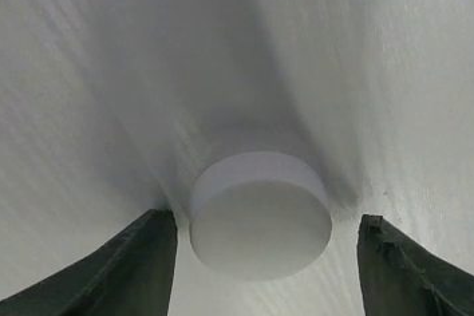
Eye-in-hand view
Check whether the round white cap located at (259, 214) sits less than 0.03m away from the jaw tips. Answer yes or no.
yes
